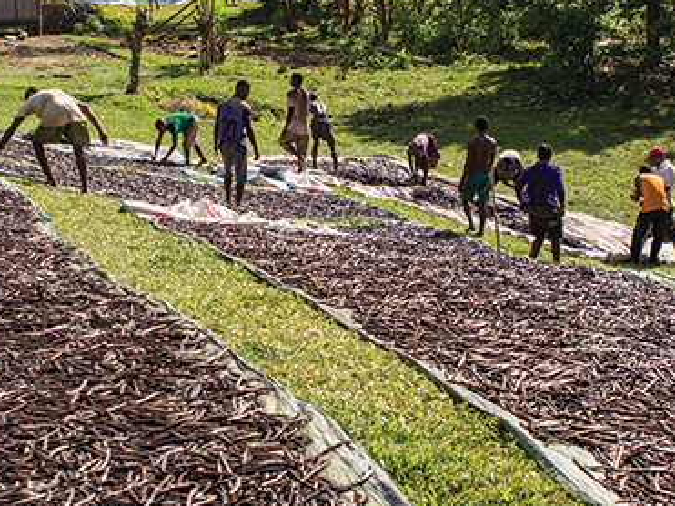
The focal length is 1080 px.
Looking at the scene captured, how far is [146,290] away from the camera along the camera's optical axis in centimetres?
910

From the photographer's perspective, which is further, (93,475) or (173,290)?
(173,290)

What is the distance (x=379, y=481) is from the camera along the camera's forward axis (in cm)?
571

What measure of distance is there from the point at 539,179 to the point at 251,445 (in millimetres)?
8477

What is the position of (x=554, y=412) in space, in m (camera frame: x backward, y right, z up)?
(-7.01, 1.43, -1.05)

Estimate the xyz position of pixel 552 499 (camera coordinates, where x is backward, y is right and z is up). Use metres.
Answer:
(-6.05, 1.22, -1.40)

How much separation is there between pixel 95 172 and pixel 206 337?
8981 millimetres

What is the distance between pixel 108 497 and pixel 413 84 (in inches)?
1078

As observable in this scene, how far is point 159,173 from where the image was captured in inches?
683

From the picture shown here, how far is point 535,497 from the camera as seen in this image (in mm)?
6063

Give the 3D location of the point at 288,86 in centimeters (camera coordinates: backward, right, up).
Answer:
(-3142, -138, 485)

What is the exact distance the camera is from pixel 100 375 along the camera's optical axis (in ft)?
22.9

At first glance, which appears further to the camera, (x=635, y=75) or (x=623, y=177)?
(x=635, y=75)

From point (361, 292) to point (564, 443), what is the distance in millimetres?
3365

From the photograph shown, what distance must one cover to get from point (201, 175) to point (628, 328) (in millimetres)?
10539

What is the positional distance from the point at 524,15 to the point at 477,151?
16.6 meters

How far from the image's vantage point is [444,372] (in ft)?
25.3

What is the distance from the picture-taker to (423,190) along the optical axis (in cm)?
1860

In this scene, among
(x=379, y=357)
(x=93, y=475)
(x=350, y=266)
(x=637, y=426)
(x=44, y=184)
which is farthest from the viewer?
(x=44, y=184)

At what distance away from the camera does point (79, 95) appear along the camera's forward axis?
2770 centimetres

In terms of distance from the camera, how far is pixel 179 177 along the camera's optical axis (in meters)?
17.3

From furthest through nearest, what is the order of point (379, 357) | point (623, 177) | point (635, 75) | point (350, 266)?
point (635, 75), point (623, 177), point (350, 266), point (379, 357)

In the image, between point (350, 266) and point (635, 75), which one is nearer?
point (350, 266)
